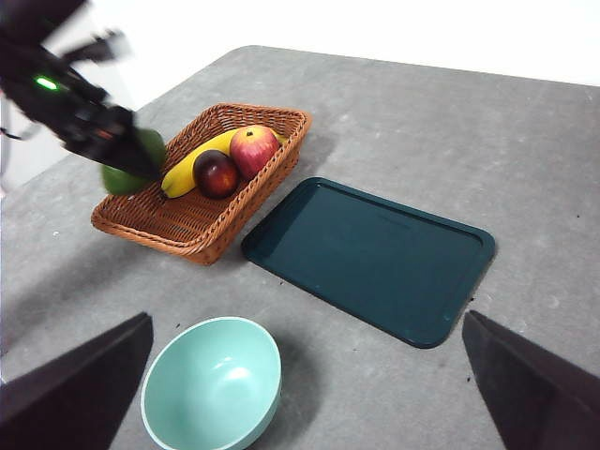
farther from camera (the point at 246,52 vs the point at 557,157)	The point at 246,52.
the point at 579,256 rearward offset from the point at 167,370	6.5 centimetres.
the point at 540,326 z-depth	39.4 centimetres.
viewer distance to the point at 272,399	33.4 centimetres.
the point at 73,56 depth (from camera)	41.3 centimetres.
